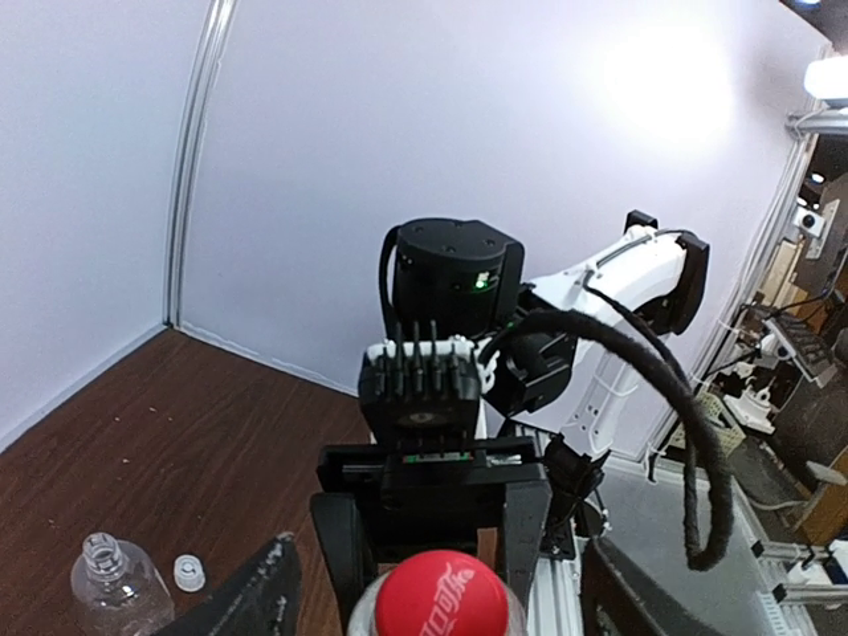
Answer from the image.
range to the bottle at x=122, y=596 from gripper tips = 29 centimeters
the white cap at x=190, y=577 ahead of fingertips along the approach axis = 16 centimeters
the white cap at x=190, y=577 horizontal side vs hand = left
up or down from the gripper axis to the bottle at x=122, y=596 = down
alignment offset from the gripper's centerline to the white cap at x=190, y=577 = left 25 centimeters, down 29 centimeters
